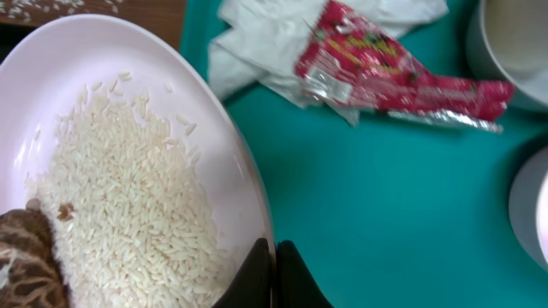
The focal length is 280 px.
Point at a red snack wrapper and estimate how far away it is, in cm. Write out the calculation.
Location: (360, 73)
Endpoints: (309, 42), (497, 131)
Span in the image = √((497 - 309)² + (131 - 42)²) = 208 px
Real span ≈ 13.5 cm
Distance from the camera = focal length · real span / span in the image = 280 · 13.5 / 208 = 18.2 cm
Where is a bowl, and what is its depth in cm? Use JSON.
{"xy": [507, 44], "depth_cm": 17.5}
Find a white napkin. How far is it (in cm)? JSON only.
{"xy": [255, 51], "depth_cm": 19.2}
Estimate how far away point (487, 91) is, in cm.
16.3
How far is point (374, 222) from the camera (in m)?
0.21
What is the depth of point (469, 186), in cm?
20.1
